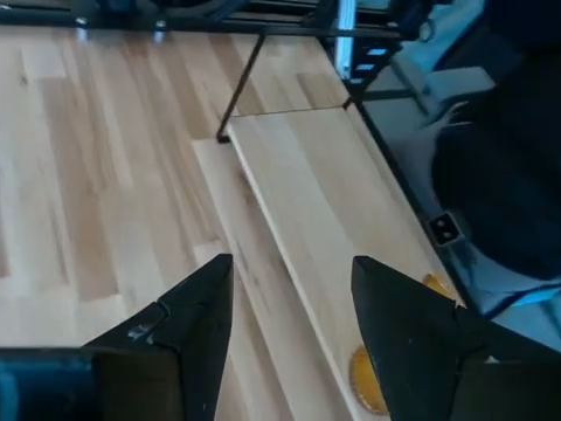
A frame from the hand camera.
Question: Point x=394, y=358 from point x=124, y=298, distance (cm)? Format: JSON
Answer: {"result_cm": 35.5}

Question: Point x=210, y=40 from point x=345, y=173, distance (cm)? Format: JSON
Answer: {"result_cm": 32.0}

Question: Point x=443, y=349 from point x=350, y=255, distance (cm)? Format: JSON
Answer: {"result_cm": 40.4}

